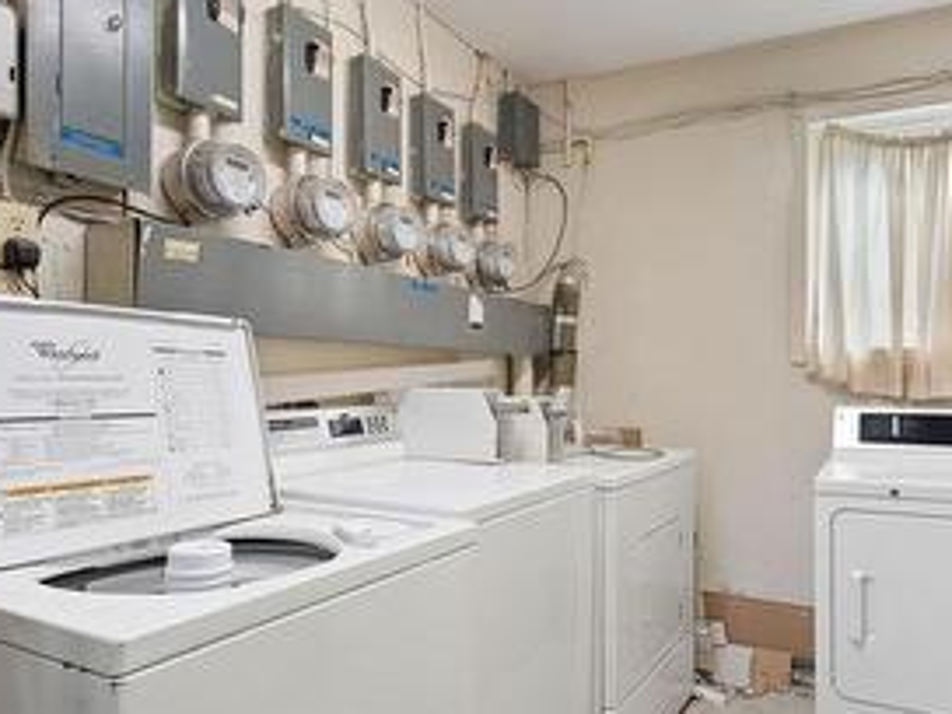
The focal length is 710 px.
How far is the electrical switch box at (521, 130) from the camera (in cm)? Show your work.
Edge pixels: (518, 89), (518, 170)
True span ~ 35.1 cm
Span in pixels = 170 - 89 = 81 px
Depth = focal length * true span / span in pixels = 710 * 35.1 / 81 = 307.7 cm
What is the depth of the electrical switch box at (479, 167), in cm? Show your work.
Edge pixels: (477, 123), (477, 225)
True span ~ 40.9 cm
Span in pixels = 225 - 123 = 102 px
Depth = focal length * true span / span in pixels = 710 * 40.9 / 102 = 284.7 cm
